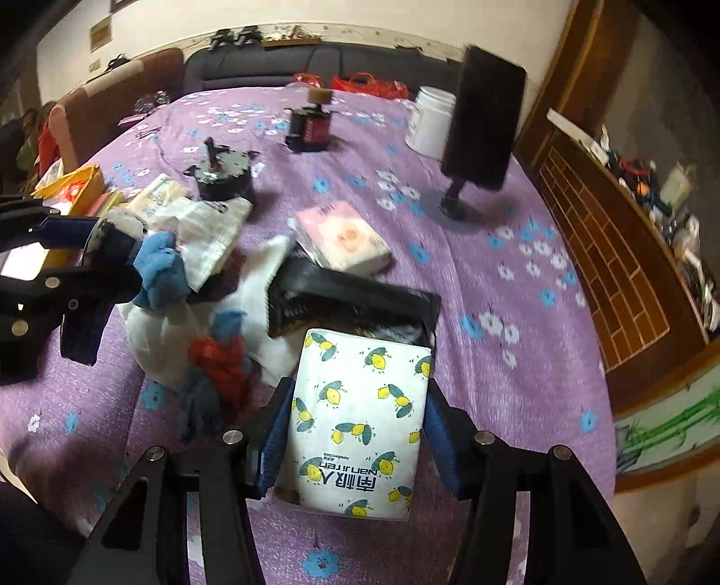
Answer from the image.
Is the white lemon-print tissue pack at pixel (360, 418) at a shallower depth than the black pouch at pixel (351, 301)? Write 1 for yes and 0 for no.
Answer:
1
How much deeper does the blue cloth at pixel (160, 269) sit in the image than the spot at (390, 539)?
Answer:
22 mm
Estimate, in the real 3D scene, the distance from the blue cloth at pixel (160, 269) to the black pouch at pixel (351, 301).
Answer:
131 mm
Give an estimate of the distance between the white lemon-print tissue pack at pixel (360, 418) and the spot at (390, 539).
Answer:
110 mm
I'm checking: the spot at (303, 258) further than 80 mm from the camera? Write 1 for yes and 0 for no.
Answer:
1
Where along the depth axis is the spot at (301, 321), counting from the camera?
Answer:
168 mm
